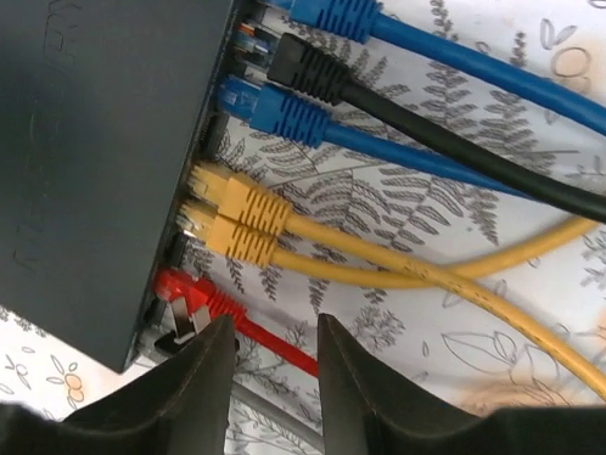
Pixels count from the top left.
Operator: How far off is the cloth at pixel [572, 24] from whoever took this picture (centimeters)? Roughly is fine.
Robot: The depth is 13cm.
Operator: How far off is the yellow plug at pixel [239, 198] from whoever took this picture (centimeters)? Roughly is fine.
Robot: The depth is 15cm.
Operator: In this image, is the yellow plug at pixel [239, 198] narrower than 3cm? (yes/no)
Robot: Yes.
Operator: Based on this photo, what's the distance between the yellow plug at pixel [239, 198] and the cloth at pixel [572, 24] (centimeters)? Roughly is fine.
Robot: ~10cm
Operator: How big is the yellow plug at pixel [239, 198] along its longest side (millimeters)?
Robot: My estimate is 33mm.
